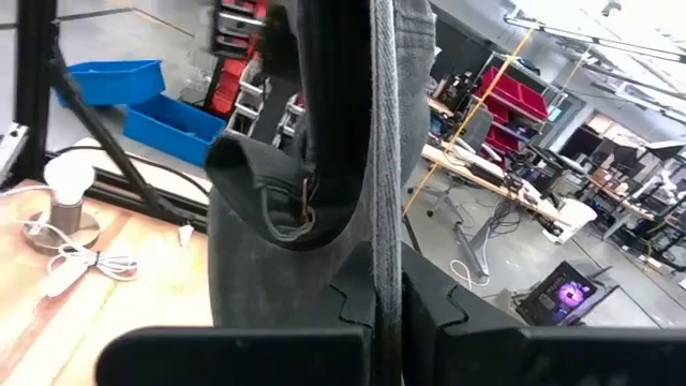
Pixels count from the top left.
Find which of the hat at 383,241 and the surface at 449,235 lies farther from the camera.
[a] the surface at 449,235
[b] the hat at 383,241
[a] the surface at 449,235
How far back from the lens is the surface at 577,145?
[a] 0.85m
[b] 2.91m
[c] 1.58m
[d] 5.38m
[d] 5.38m
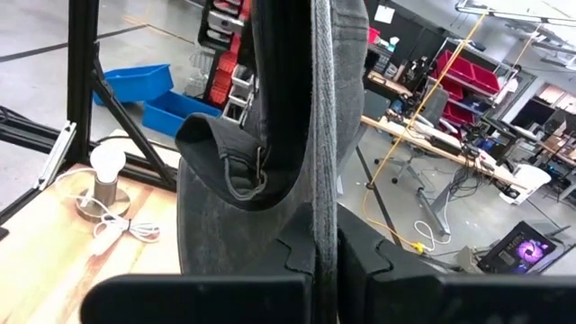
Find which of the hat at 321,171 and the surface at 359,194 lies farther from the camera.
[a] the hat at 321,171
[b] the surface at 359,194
[b] the surface at 359,194
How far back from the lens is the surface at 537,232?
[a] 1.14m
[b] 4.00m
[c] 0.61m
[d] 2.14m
[d] 2.14m
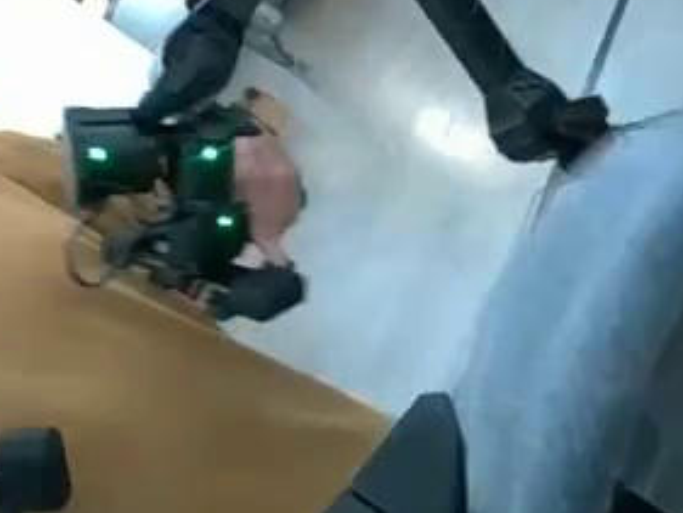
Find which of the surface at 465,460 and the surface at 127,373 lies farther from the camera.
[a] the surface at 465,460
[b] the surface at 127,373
[b] the surface at 127,373
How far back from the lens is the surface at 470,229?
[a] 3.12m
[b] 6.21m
[a] 3.12m
